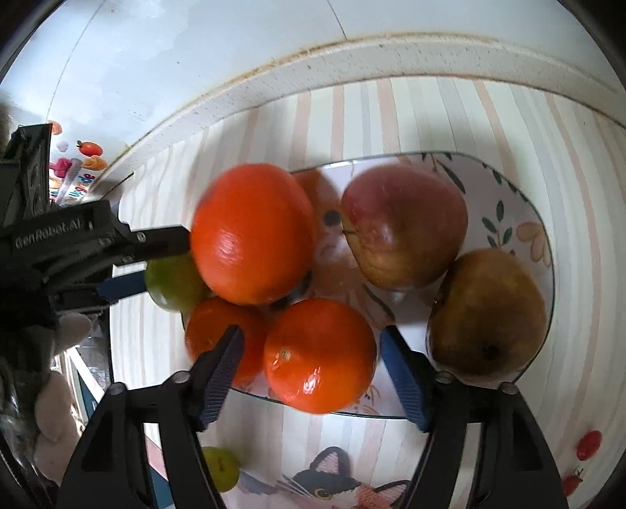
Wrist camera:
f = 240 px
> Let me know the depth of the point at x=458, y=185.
Around 12.5cm
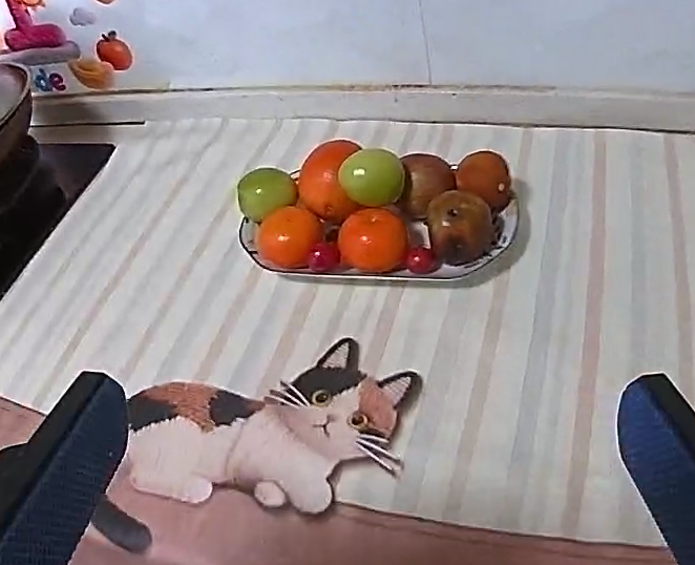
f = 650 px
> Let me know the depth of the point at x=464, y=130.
Around 74.2cm
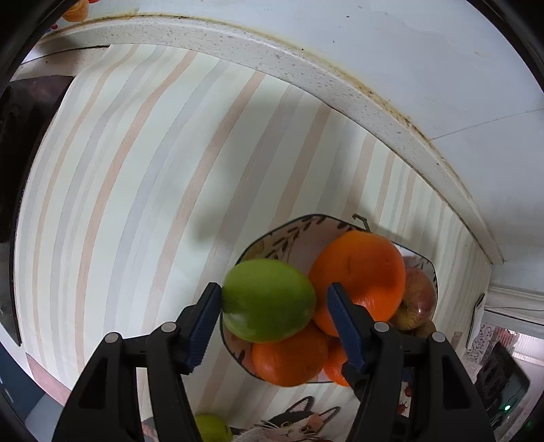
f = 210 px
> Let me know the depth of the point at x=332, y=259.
Around 13.3cm
